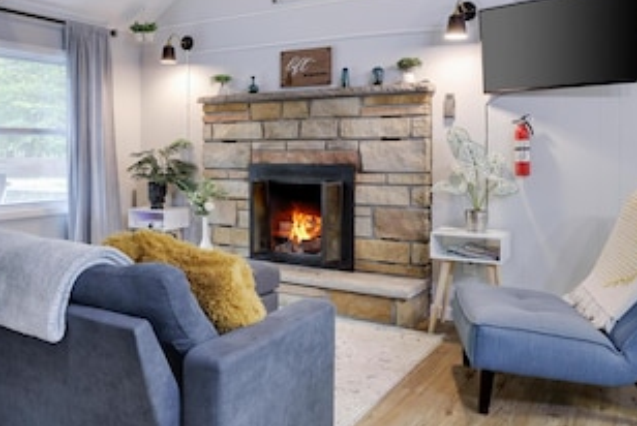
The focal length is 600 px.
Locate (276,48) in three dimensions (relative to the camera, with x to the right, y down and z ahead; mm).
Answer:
(-343, -1304, 4623)

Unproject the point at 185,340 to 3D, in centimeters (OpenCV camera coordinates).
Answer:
(-37, 34, 167)

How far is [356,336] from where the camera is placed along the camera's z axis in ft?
12.2

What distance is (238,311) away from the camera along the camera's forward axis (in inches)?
73.7

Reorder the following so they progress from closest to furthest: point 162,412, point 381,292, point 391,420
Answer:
point 162,412 < point 391,420 < point 381,292

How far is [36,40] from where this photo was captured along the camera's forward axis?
4506 millimetres

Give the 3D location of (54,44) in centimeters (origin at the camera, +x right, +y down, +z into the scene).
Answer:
(-216, -138, 464)

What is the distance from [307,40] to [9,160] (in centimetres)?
249

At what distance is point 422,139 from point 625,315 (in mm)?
1813

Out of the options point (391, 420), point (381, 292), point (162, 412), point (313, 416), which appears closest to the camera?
point (162, 412)

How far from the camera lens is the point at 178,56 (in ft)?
16.8

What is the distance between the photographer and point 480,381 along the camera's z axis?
2927 mm

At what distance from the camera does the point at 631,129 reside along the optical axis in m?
3.55

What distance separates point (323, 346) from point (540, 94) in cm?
243

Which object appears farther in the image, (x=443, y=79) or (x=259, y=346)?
(x=443, y=79)

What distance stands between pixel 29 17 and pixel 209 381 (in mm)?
3973

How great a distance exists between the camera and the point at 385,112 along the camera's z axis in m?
4.19

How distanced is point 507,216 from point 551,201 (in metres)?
0.27

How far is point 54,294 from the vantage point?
1.66m

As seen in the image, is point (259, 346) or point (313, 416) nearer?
point (259, 346)

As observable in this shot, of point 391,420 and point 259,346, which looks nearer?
point 259,346

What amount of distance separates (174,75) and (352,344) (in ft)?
9.68

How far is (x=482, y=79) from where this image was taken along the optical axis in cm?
383
